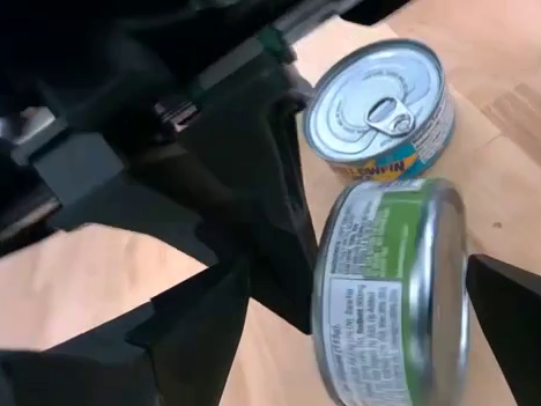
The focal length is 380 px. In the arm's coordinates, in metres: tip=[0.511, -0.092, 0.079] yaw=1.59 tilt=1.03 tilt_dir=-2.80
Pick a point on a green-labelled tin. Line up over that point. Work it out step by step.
Green-labelled tin: at (388, 288)
Going straight down, the gripper lands at: (362, 277)
Error right in the image ≈ 0.009 m
Error up in the image ≈ -0.007 m
Image right, in the arm's axes = (cos(yaw), sin(yaw)) = (cos(1.59), sin(1.59)) = (-0.019, 1.000)
Image up, in the arm's axes = (-sin(yaw), cos(yaw)) = (-1.000, -0.019)
Move = error right × image right + error up × image up = 0.009 × (-0.019, 1.000) + (-0.007) × (-1.000, -0.019) = (0.007, 0.009) m
Target = tip + move = (0.511, -0.092) + (0.007, 0.009) = (0.518, -0.083) m
Length of the move = √(0.007² + 0.009²) = 0.011 m
Lined up to begin with (within 0.02 m)? 0.011 < 0.02, so yes
